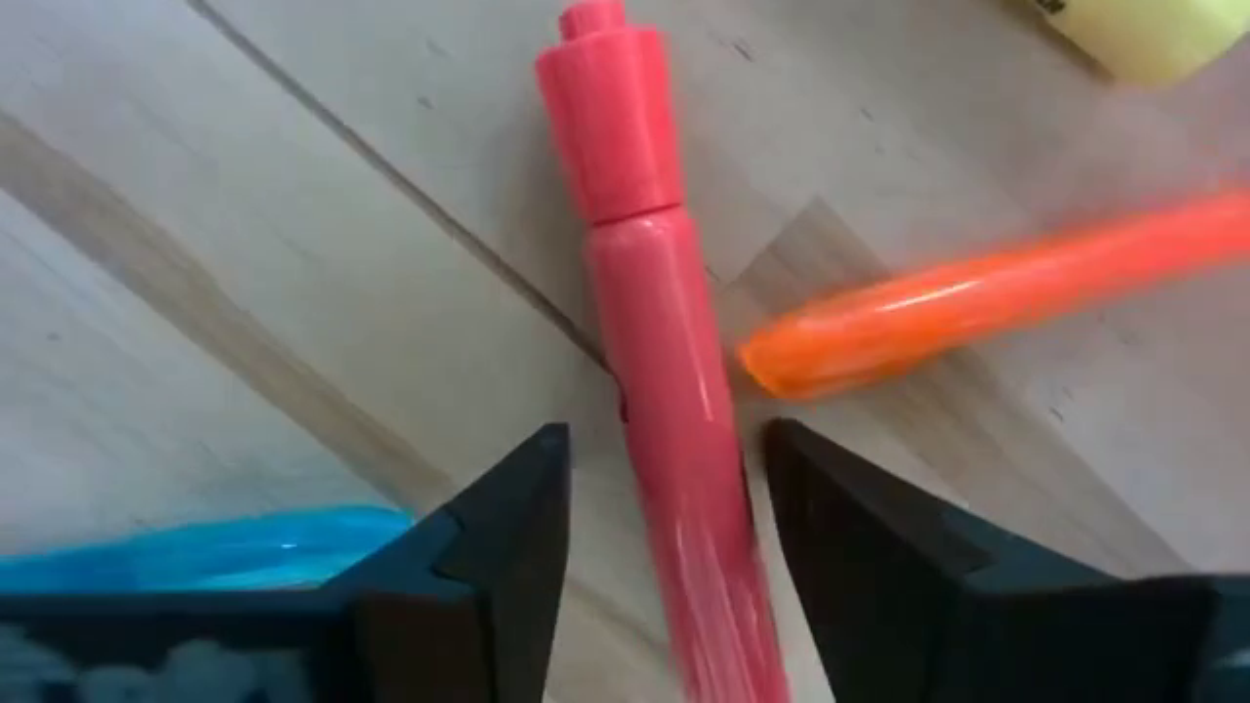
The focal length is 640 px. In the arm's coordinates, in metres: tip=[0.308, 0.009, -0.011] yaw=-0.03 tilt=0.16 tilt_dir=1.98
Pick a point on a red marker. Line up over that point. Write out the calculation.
Red marker: at (653, 373)
Going straight down, the gripper lands at: (682, 454)
Error right in the picture ≈ -0.005 m
Error up in the picture ≈ 0.018 m
Picture right, in the arm's axes = (cos(yaw), sin(yaw)) = (cos(-0.03), sin(-0.03)) = (1.000, -0.030)
Picture up, in the arm's axes = (-sin(yaw), cos(yaw)) = (0.030, 1.000)
Move = error right · picture right + error up · picture up = -0.005 · (1.000, -0.030) + 0.018 · (0.030, 1.000) = (-0.004, 0.018) m
New position = tip + move = (0.308, 0.009) + (-0.004, 0.018) = (0.304, 0.027) m
Distance to move = √((-0.004)² + 0.018²) = 0.018 m
Lined up before the move (within 0.02 m)? 0.018 < 0.02, so yes
